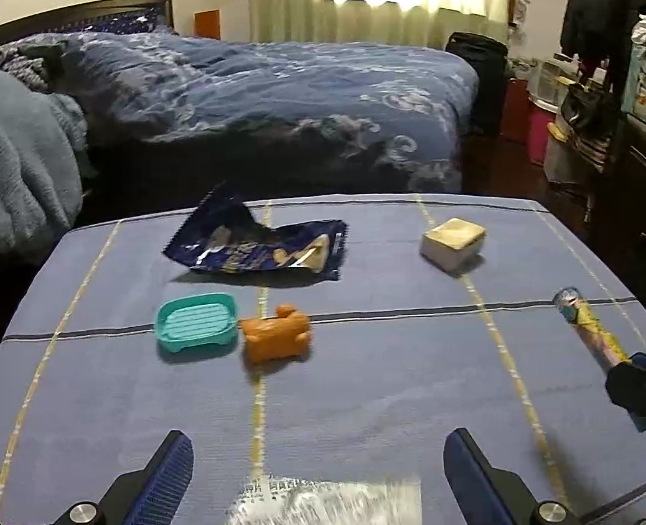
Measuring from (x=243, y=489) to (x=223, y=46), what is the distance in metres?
0.963

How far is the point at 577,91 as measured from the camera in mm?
1409

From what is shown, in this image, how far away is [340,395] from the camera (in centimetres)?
20.2

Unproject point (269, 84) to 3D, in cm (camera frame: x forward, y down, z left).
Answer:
(62.1, -31.9, 9.0)

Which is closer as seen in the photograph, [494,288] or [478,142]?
[494,288]

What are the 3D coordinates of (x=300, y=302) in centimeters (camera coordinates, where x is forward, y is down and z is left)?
(26.6, 2.8, 1.6)

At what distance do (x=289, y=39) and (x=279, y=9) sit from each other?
30.6 cm

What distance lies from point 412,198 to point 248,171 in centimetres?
26.6

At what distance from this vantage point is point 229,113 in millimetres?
558

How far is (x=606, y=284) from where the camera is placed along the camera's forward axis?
0.307 metres

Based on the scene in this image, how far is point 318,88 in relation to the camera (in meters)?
0.600

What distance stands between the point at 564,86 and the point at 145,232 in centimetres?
217.1

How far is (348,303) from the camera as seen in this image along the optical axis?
26.7cm

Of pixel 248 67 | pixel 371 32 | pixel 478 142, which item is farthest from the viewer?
pixel 371 32

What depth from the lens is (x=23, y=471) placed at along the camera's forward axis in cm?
14.4

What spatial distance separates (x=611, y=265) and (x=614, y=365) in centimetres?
127.5

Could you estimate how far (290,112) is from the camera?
531mm

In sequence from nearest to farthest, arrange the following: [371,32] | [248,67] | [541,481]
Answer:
[541,481], [248,67], [371,32]

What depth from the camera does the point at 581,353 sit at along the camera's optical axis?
0.761ft

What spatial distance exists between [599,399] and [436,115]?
465 mm

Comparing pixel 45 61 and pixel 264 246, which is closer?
pixel 264 246

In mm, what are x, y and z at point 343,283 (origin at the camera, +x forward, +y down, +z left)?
(285, 16, -15)

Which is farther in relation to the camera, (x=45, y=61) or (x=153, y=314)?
(x=45, y=61)
